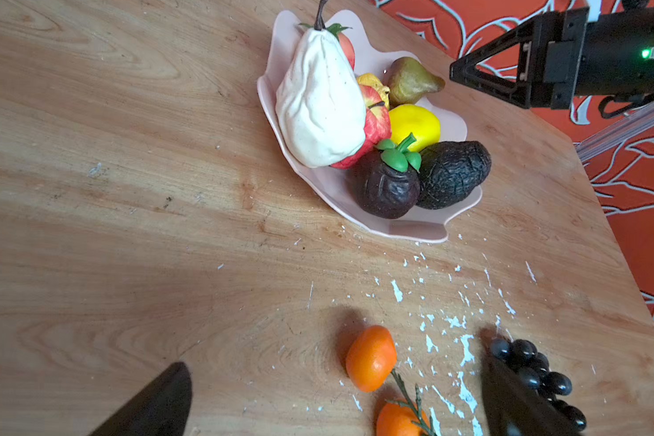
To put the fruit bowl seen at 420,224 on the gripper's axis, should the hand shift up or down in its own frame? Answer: down
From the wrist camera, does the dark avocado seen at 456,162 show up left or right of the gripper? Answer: right
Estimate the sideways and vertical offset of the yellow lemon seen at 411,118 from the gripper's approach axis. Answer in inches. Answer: 3.2 inches right / 1.1 inches up
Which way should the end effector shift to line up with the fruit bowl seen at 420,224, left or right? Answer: right
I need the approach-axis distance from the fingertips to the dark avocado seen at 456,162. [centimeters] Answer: 19.2 centimeters
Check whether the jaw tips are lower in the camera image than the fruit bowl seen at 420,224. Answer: yes
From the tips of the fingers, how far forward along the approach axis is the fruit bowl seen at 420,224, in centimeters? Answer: 17.6 centimeters
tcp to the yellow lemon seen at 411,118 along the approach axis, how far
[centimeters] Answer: 24.9 centimeters
